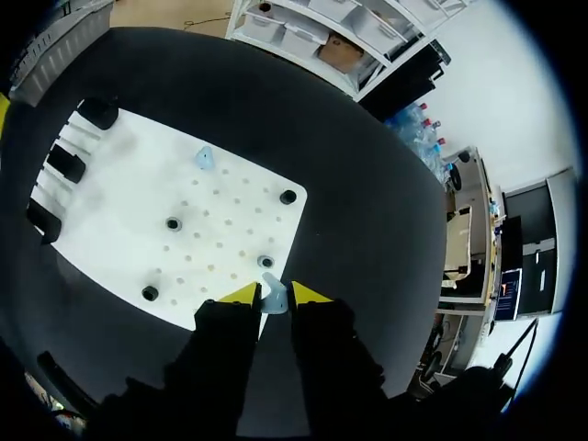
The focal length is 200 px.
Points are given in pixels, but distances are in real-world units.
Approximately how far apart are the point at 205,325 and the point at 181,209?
0.102 meters

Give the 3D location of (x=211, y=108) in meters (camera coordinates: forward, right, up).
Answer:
(0.172, -0.073, 0.110)

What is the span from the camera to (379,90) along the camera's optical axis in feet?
3.922

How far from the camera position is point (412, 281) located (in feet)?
0.813

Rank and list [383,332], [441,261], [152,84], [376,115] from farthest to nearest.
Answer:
1. [376,115]
2. [441,261]
3. [383,332]
4. [152,84]

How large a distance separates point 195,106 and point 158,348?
239 mm

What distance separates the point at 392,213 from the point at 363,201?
0.205 feet

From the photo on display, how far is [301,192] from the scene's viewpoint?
186mm

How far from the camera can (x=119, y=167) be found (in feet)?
0.405

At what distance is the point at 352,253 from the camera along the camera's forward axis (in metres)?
0.206

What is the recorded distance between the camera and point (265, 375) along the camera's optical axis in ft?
0.478

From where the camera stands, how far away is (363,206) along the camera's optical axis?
224mm

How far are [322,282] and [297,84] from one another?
25.0 cm

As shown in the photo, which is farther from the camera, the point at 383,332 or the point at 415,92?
the point at 415,92

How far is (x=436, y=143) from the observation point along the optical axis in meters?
1.164

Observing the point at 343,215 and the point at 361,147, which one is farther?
the point at 361,147

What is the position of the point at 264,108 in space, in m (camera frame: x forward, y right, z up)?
(0.195, -0.020, 0.118)
